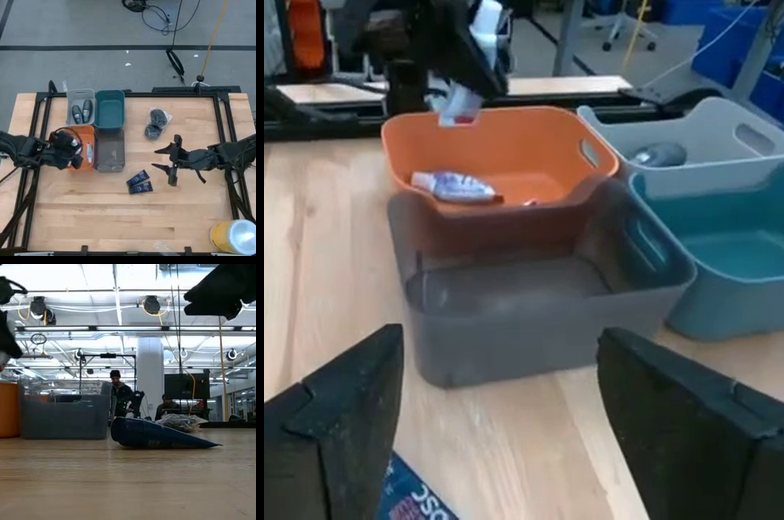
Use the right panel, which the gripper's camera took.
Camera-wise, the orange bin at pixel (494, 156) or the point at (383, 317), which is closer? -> the point at (383, 317)
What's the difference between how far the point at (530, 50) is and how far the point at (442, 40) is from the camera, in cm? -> 291.9 centimetres
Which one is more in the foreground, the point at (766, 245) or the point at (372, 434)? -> the point at (372, 434)
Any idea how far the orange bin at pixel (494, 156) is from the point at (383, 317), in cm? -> 23.5 centimetres
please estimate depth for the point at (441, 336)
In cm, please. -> 27.6 centimetres
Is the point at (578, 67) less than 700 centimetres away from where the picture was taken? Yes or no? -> yes
